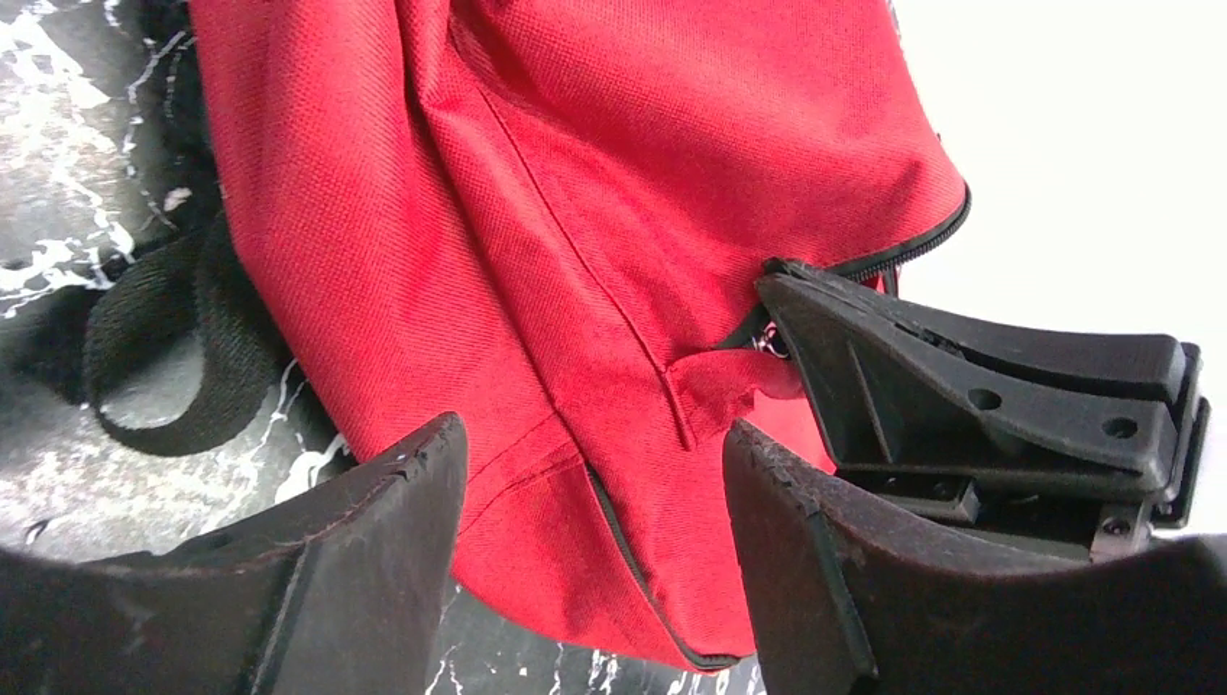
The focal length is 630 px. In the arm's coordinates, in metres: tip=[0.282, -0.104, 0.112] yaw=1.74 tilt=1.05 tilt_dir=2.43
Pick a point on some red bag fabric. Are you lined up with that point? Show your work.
Red bag fabric: pixel (525, 173)
Spot straight below the gripper: (437, 381)
Gap right in the image ≈ 0.029 m
Gap up in the image ≈ 0.058 m
Image right, in the arm's axes = (cos(yaw), sin(yaw)) = (cos(1.74), sin(1.74)) = (-0.168, 0.986)
Image up, in the arm's axes = (-sin(yaw), cos(yaw)) = (-0.986, -0.168)
Move = gap right × image right + gap up × image up = 0.029 × (-0.168, 0.986) + 0.058 × (-0.986, -0.168) = (-0.062, 0.019) m
New position = tip + move = (0.282, -0.104) + (-0.062, 0.019) = (0.220, -0.085) m
Distance to move = √((-0.062)² + 0.019²) = 0.065 m
Lined up (within 0.02 m)? 0.065 ≥ 0.02, so no
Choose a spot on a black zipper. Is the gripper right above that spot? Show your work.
Black zipper: pixel (709, 662)
Spot straight below the gripper: (437, 381)
Gap right in the image ≈ 0.100 m
Gap up in the image ≈ -0.150 m
Image right, in the arm's axes = (cos(yaw), sin(yaw)) = (cos(1.74), sin(1.74)) = (-0.168, 0.986)
Image up, in the arm's axes = (-sin(yaw), cos(yaw)) = (-0.986, -0.168)
Move = gap right × image right + gap up × image up = 0.100 × (-0.168, 0.986) + (-0.150) × (-0.986, -0.168) = (0.131, 0.124) m
New position = tip + move = (0.282, -0.104) + (0.131, 0.124) = (0.413, 0.020) m
Distance to move = √(0.131² + 0.124²) = 0.180 m
Lined up (within 0.02 m)? 0.180 ≥ 0.02, so no
